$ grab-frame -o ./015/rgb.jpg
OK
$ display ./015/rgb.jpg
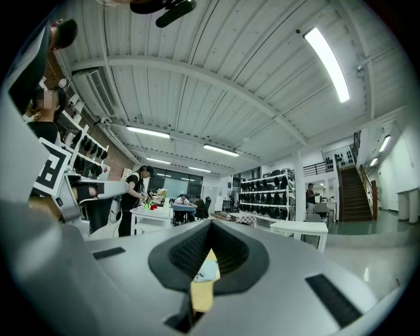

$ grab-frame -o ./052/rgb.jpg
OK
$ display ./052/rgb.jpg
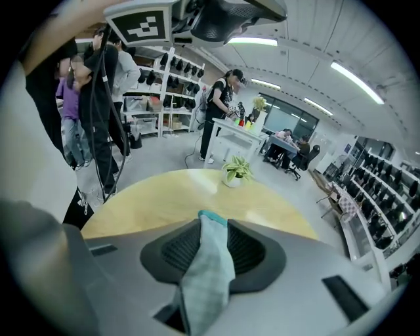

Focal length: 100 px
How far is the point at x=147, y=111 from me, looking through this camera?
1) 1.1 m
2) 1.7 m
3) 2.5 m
2)
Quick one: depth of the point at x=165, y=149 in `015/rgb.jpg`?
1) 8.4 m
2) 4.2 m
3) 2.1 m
2)
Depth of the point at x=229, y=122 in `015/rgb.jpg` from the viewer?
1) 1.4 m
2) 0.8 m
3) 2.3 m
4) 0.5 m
3)
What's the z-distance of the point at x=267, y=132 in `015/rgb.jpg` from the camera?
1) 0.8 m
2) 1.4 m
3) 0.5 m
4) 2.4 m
4)
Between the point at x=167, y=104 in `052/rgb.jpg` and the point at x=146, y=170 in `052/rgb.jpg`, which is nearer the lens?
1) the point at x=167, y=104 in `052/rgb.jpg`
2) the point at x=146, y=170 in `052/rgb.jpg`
2)
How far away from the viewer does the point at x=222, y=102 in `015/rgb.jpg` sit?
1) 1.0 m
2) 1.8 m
2)
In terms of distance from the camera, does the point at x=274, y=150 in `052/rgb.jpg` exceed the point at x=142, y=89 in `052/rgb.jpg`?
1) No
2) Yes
2)
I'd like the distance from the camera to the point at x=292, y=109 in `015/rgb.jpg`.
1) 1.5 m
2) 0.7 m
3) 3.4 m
1)
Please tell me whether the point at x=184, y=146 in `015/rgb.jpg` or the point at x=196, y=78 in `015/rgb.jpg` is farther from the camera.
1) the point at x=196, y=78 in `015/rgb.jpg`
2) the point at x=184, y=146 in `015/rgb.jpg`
2)
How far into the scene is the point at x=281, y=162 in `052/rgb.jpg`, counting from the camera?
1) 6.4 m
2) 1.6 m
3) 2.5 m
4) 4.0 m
3)
